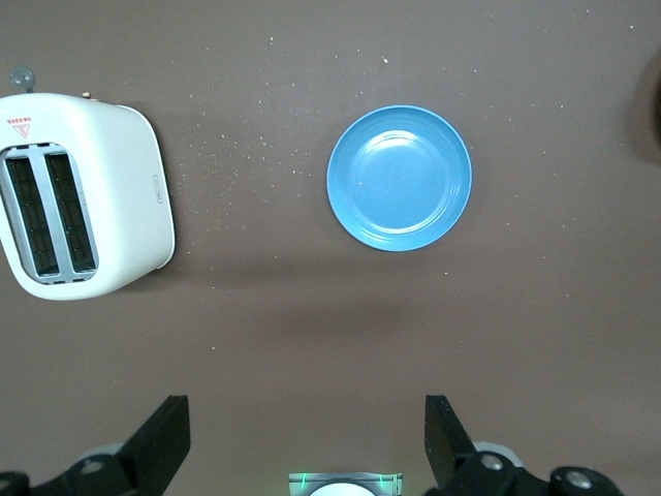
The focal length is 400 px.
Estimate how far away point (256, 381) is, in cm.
64.7
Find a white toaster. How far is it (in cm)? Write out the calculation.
Position in the image: (86, 214)
Endpoints: (87, 99), (87, 297)
Apparent size = 297 − 99 = 198 px
True size ≈ 21.5 cm
Distance from the camera = focal length × true size / apparent size = 400 × 21.5 / 198 = 43.4 cm
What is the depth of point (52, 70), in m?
0.542
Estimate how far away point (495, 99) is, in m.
0.544
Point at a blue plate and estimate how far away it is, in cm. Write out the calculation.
Position in the image: (400, 176)
Endpoints: (399, 105), (399, 250)
Apparent size = 250 − 105 = 145 px
True size ≈ 19.6 cm
Distance from the camera = focal length × true size / apparent size = 400 × 19.6 / 145 = 54.1 cm
